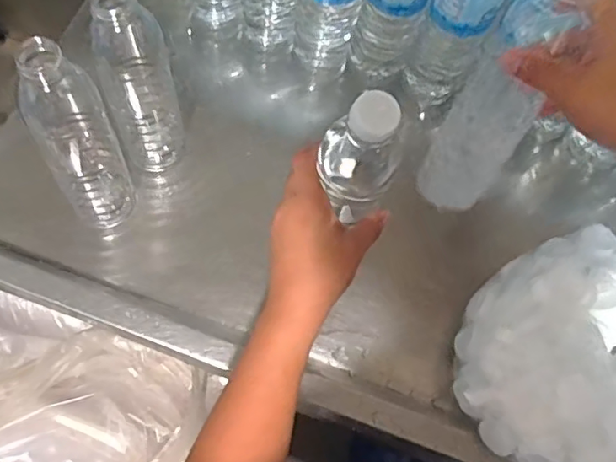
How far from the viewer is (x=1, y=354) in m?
0.65

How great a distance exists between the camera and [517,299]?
46.1cm

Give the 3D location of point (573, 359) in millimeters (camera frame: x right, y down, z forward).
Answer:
(202, 99, 433)

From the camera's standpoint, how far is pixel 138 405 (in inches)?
24.53

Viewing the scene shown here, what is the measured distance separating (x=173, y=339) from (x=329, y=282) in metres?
0.17

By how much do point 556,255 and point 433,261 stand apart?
4.24 inches

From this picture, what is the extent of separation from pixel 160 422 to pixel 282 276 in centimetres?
32.1

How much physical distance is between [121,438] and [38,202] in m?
0.31

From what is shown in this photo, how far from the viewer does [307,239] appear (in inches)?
15.79

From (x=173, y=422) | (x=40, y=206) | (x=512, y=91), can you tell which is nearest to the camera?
(x=512, y=91)

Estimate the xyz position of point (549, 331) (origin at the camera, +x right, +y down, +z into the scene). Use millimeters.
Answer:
(187, 79, 442)

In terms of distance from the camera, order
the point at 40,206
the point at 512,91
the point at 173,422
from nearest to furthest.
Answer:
the point at 512,91, the point at 40,206, the point at 173,422

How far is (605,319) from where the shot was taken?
488mm

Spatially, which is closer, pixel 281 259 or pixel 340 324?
pixel 281 259

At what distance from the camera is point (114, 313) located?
0.48 m

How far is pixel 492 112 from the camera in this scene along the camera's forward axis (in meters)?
0.48

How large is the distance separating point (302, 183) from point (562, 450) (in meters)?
0.29

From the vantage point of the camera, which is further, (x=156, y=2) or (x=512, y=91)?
(x=156, y=2)

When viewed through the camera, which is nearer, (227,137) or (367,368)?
(367,368)

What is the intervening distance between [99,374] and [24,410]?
9.2 cm

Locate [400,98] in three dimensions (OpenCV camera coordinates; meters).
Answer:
(0.100, -0.145, 0.618)

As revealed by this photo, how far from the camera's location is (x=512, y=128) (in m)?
0.49

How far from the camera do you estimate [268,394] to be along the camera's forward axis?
0.36 m
